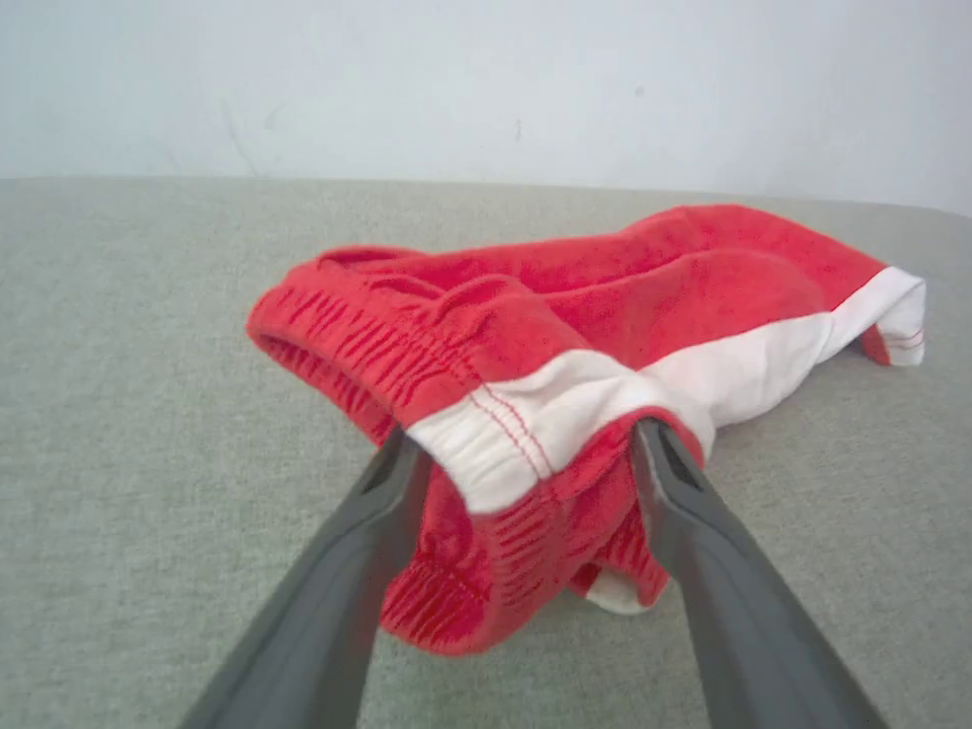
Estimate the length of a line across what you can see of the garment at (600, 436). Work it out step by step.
Real size: about 13.5 cm
Edges: (577, 238), (622, 612)
Size in the image = sqrt((622 - 577)^2 + (612 - 238)^2) = 377 px
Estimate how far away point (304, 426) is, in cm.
17.8
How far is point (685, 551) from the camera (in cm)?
7.8
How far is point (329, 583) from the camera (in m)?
0.07
